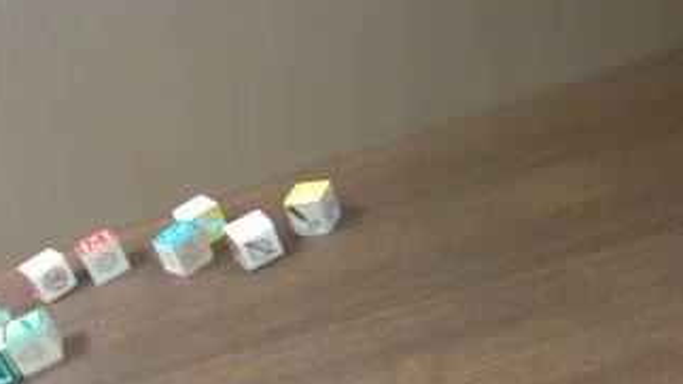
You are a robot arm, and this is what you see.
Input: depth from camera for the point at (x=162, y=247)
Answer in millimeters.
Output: 525 millimeters
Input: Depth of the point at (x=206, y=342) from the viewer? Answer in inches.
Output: 17.5 inches
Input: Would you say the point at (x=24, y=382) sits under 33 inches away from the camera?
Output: yes
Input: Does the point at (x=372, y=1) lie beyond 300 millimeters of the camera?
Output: yes
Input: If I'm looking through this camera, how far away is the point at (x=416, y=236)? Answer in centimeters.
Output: 48.5 centimeters
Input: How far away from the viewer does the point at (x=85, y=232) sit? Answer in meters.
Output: 0.639 meters
